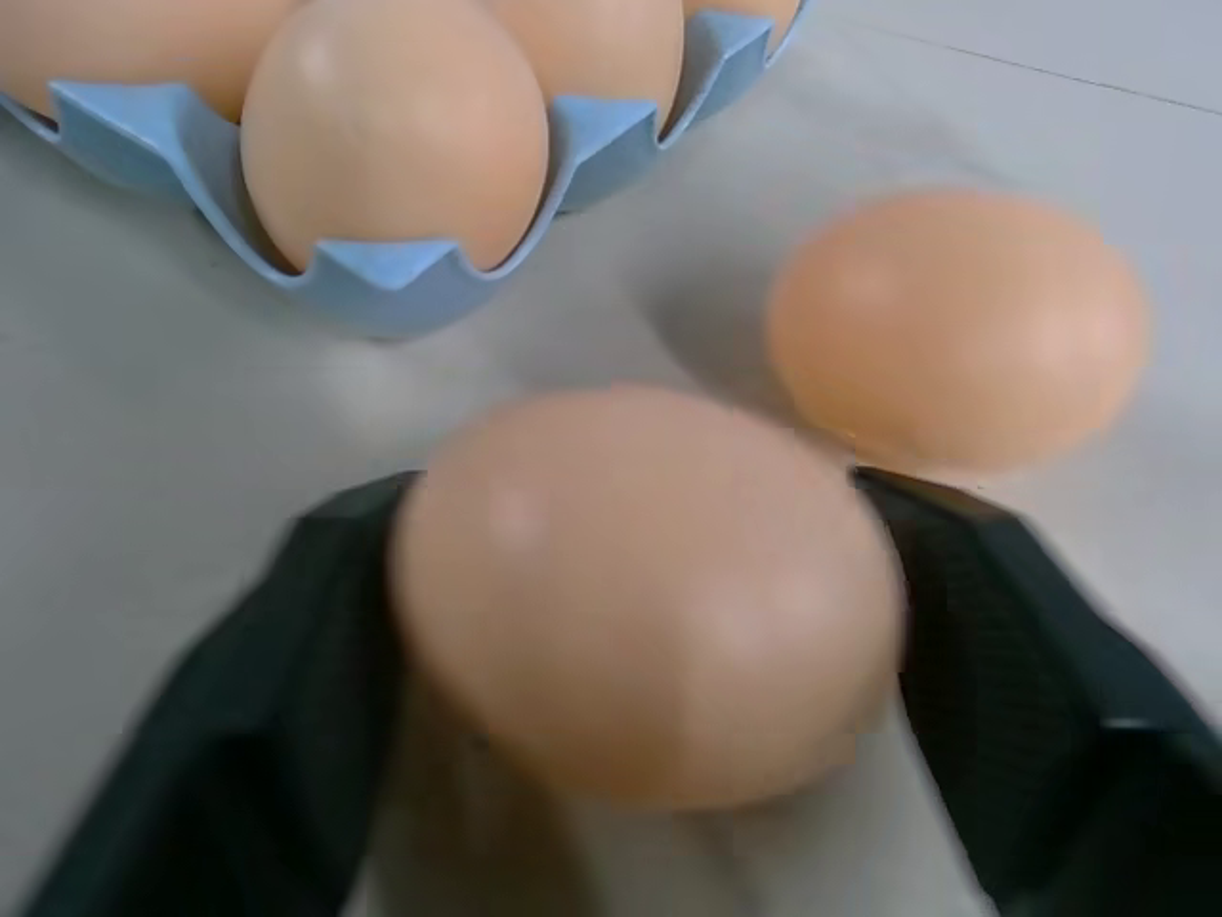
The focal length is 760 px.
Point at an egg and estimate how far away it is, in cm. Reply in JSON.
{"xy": [642, 583], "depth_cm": 6.4}
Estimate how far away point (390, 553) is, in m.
0.08
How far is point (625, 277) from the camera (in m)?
0.14
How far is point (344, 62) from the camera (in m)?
0.10
